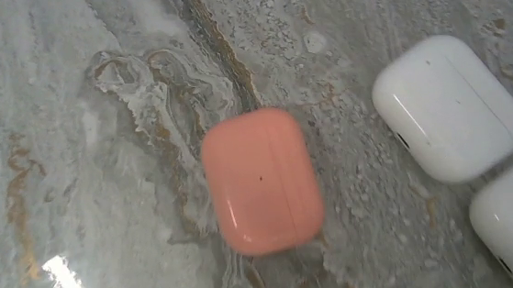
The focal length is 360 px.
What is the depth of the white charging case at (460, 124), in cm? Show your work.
Physical size ≈ 5.8 cm
Edge pixels: (404, 54), (493, 165)
Apparent size = sqrt((493 - 404)^2 + (165 - 54)^2) = 142 px
Distance = focal length * physical size / apparent size = 360 * 5.8 / 142 = 14.7 cm
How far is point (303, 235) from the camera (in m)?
0.145
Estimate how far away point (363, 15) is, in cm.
17.0
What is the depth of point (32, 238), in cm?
17.1
